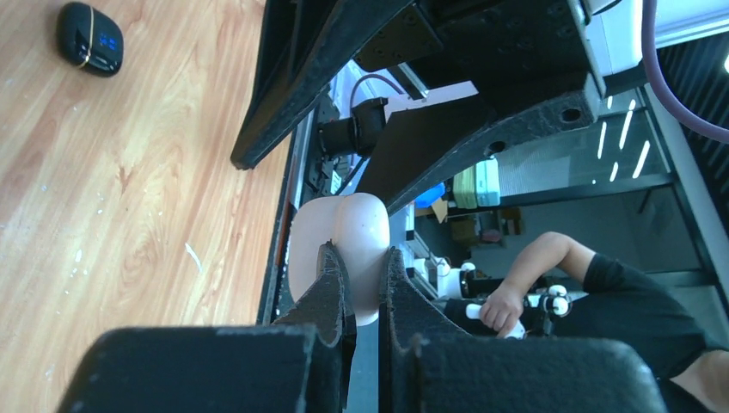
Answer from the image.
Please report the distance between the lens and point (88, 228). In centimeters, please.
The camera is 28.8 centimeters from point (88, 228).
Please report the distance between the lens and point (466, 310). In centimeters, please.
The camera is 104.4 centimeters from point (466, 310).
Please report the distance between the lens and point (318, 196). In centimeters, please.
The camera is 61.3 centimeters from point (318, 196).
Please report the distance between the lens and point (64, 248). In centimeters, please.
The camera is 27.1 centimeters from point (64, 248).
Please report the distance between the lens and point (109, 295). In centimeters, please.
The camera is 29.5 centimeters from point (109, 295).
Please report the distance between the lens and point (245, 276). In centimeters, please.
The camera is 44.2 centimeters from point (245, 276).
